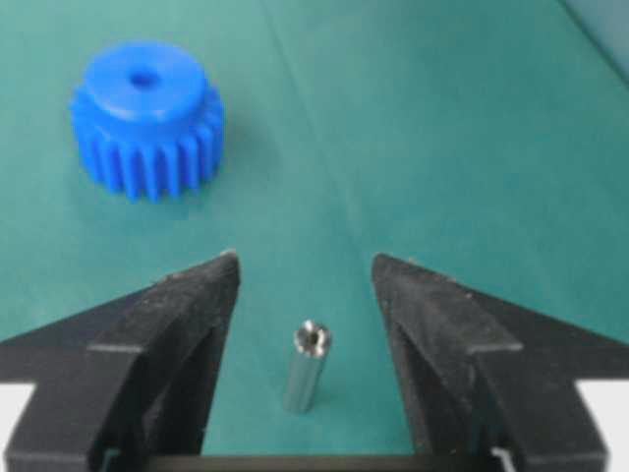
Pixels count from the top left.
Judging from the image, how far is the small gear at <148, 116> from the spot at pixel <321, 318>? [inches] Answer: 4.2 in
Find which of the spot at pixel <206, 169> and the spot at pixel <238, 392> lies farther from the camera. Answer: the spot at pixel <206, 169>
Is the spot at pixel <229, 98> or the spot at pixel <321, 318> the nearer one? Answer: the spot at pixel <321, 318>
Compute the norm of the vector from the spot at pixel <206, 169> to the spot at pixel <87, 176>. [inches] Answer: 2.2 in
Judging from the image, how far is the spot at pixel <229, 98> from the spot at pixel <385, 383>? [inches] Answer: 6.8 in
